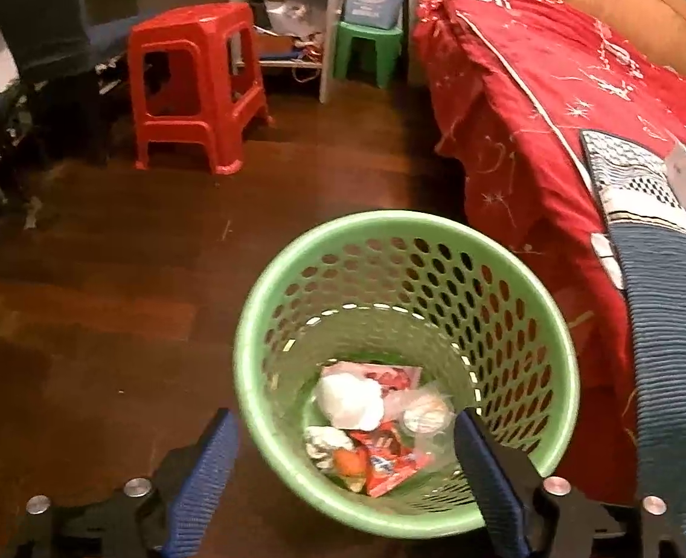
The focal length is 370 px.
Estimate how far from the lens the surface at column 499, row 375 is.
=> I'd say 0.355 m.
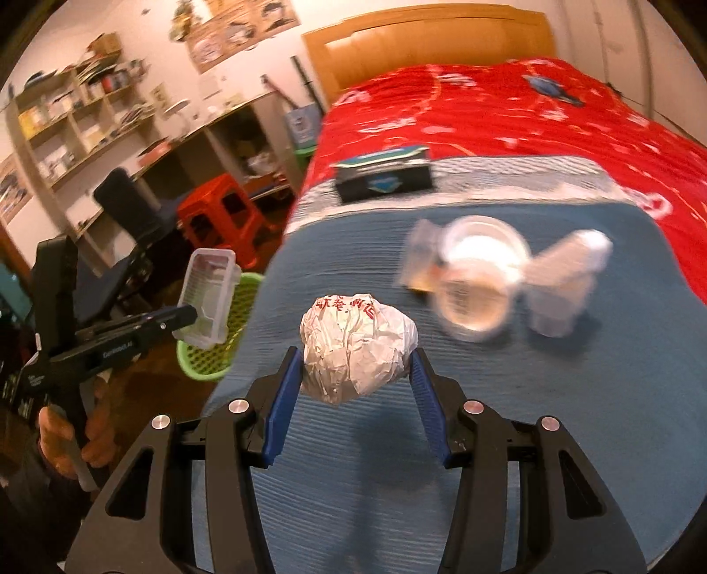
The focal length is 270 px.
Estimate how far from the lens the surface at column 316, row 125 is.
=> I'd say 1.592 m.
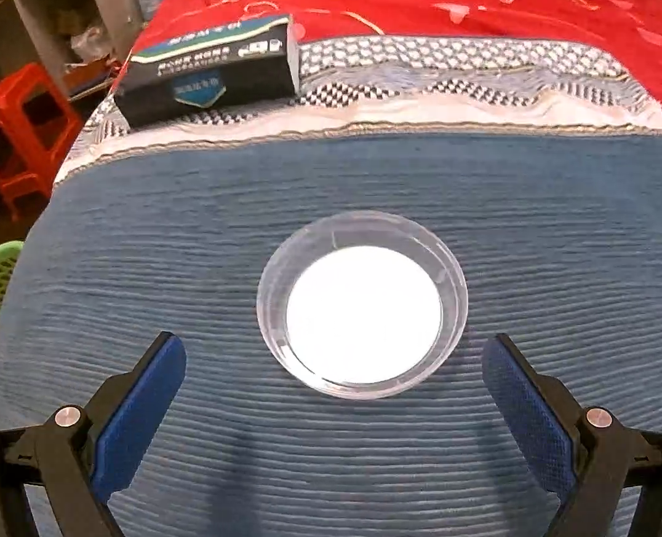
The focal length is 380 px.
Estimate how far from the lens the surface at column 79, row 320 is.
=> I'd say 0.193 m.
